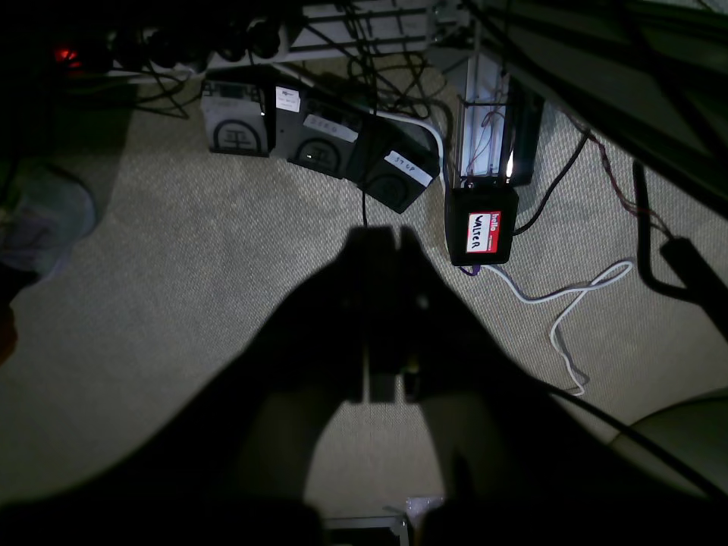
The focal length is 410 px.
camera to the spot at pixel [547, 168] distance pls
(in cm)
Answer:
About 71 cm from the camera.
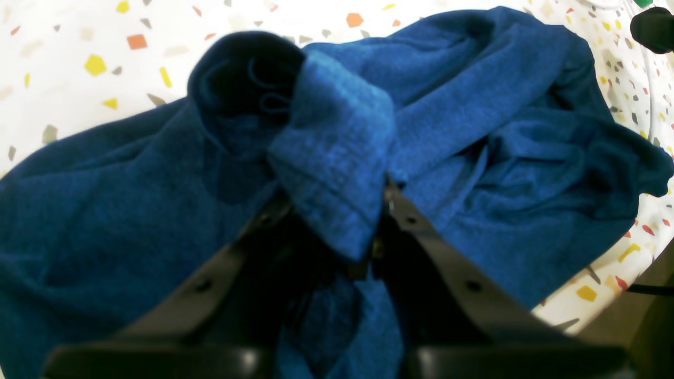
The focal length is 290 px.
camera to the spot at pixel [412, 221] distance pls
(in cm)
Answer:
About 9 cm from the camera.
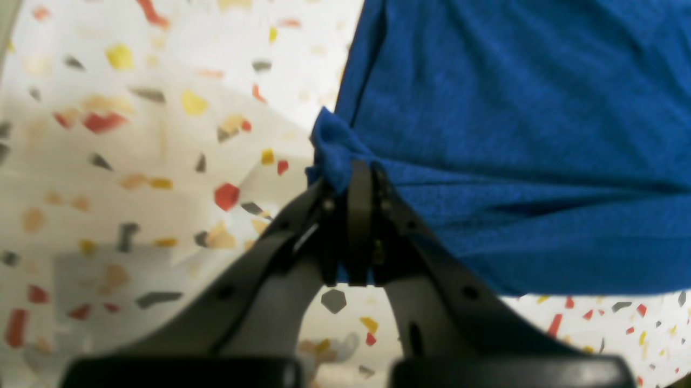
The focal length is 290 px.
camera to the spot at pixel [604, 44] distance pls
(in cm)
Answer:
About 20 cm from the camera.
